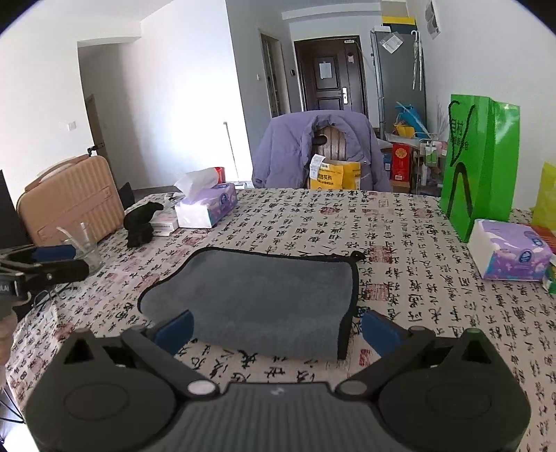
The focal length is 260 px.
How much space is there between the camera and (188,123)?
287.1 centimetres

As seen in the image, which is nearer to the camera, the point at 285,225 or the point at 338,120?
the point at 285,225

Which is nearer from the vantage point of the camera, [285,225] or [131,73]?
[285,225]

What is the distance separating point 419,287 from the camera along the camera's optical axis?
33.5cm

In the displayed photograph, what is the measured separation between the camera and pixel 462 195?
0.407m

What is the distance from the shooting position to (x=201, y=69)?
7.839 feet

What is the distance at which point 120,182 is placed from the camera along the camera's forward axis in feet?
12.732

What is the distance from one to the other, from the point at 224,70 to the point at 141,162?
6.631 feet

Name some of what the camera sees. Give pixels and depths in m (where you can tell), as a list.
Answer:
- table (399, 223): 0.495 m
- grey towel (264, 299): 0.354 m
- black cloth (140, 223): 0.587 m
- glass (85, 249)

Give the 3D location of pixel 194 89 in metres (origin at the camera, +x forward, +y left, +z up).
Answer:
(2.571, 1.027, 1.946)

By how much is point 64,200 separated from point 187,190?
35.1 centimetres

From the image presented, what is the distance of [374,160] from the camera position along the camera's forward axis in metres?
0.958

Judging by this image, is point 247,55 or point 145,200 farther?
point 247,55

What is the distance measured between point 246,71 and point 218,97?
1.535 feet

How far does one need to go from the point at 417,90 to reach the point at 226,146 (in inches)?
93.73

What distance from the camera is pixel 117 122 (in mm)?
3198

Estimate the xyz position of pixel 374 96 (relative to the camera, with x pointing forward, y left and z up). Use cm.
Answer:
(375.6, -167.5, 272.1)

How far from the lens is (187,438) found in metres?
0.038
